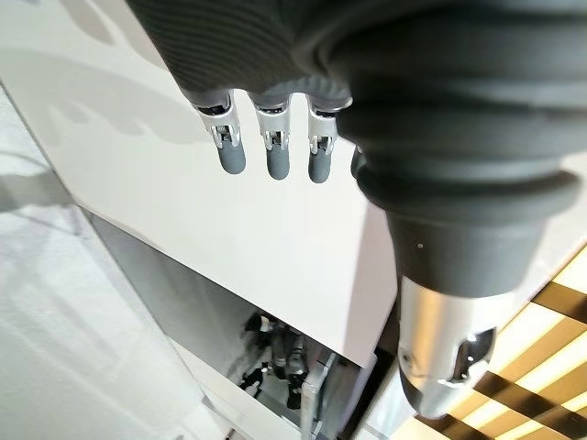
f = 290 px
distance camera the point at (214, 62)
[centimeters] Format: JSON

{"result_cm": 8.1}

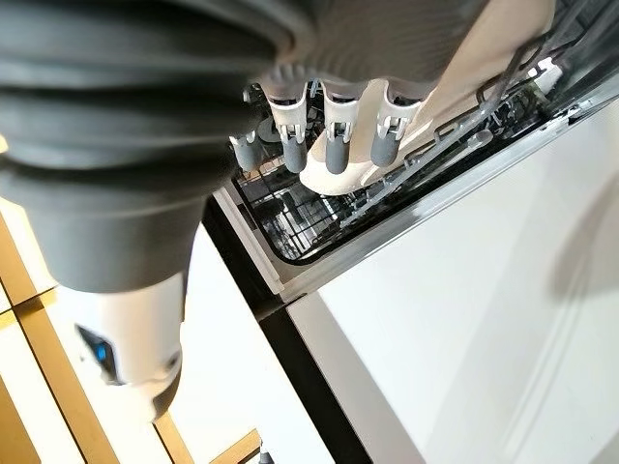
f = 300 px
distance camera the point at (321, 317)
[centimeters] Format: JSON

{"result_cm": 26.5}

